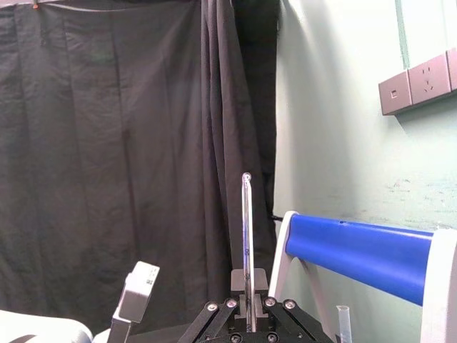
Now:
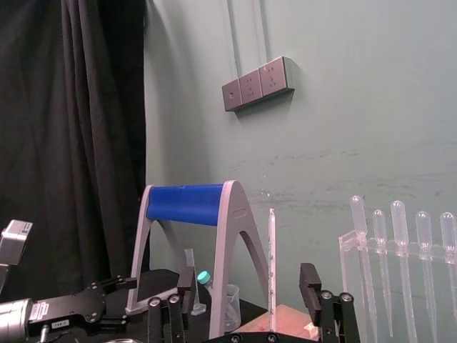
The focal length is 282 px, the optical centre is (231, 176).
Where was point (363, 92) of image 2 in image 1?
out of view
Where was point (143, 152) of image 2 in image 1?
[273, 164]
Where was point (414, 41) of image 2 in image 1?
out of view
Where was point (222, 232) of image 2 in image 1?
[436, 323]
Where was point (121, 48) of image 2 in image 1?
[253, 55]
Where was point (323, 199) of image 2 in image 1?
out of view
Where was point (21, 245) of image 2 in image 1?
[144, 299]
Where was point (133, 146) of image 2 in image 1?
[263, 158]
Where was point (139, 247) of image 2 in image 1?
[275, 289]
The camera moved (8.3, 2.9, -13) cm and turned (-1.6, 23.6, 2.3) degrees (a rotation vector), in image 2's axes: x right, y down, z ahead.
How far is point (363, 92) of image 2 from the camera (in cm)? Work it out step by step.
In image 1: out of view, so can't triangulate
Depth ≈ 63.7 cm
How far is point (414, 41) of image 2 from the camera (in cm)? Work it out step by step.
In image 1: out of view, so can't triangulate
Depth ≈ 55.1 cm
